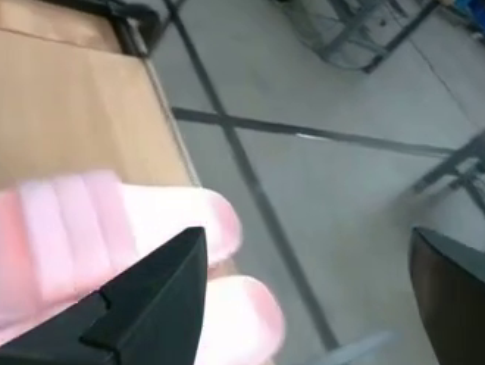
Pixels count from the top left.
The estimated depth of the pink slide at column 44, row 239 from the camera is 30.9 cm.
Compared with the fingertips, the pink slide at column 44, row 239 sits off to the side by 16.0 cm left.
